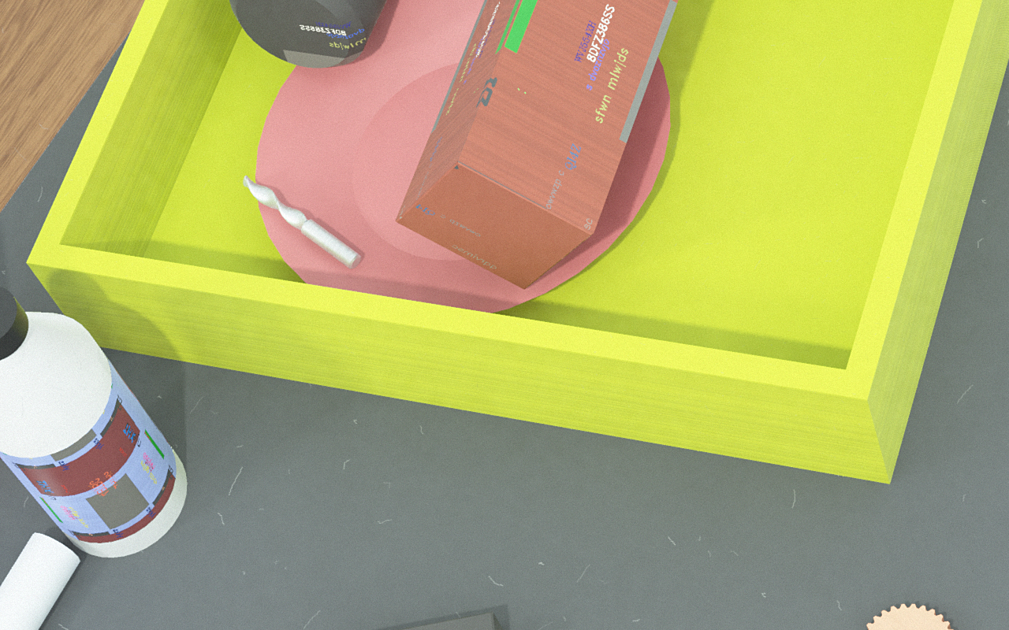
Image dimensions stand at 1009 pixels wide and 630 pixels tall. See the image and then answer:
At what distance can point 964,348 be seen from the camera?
1221 millimetres

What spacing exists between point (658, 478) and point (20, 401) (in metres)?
0.280

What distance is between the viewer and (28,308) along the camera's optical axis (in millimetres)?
1358

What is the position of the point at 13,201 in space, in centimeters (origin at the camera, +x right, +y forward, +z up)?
(-24.8, 139.6, 5.7)

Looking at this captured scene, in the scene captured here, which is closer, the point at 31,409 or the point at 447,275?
the point at 31,409

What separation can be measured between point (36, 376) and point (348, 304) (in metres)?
0.143

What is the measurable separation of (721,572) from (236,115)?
36.6cm

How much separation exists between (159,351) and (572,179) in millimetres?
238

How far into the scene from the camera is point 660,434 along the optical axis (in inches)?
48.19

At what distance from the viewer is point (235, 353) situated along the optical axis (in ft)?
4.239

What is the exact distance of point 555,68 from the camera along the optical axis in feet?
4.001

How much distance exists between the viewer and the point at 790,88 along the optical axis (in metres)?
1.312

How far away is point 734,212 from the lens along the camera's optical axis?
128.4 cm

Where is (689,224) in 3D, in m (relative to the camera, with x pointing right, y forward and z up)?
(0.086, 1.286, 0.042)

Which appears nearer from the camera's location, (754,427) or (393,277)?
(754,427)

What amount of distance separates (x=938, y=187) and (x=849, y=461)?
12.5 cm

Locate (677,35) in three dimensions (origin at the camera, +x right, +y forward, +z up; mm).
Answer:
(84, 1345, 136)

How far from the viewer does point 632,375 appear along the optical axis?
1181 mm

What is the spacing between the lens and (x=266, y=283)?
4.061 feet

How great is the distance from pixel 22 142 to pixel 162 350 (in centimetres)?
105.0

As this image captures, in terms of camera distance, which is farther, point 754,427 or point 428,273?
point 428,273
